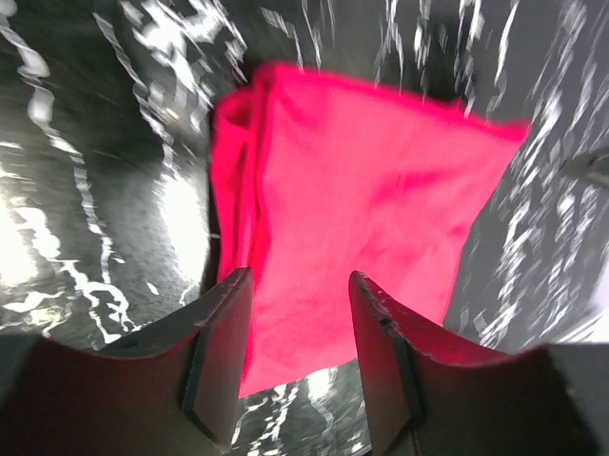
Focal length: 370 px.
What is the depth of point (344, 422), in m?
0.388
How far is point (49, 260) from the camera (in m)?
0.191
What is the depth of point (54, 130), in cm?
17.1
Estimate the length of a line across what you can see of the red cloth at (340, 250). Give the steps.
Actual size ≈ 20.2 cm
Edge pixels: (312, 371), (380, 87)
Apparent size = √((380 - 312)² + (371 - 87)²) = 292 px
